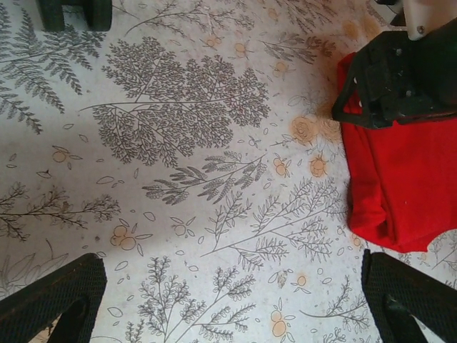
Operator: If the black wheel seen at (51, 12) were shoved to the right across the picture, would it head toward the edge or the middle? Return JSON.
Robot: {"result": "the middle"}
Operator: Moving the red cloth seen at (402, 164) away from the photo's centre by pulling: which side is the puller on, right or left? Return JSON.
Robot: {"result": "right"}
Operator: If a left-to-right scan line sweeps across the photo, does it pass the gripper after or before the black wheel? Return JSON.
Robot: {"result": "after"}
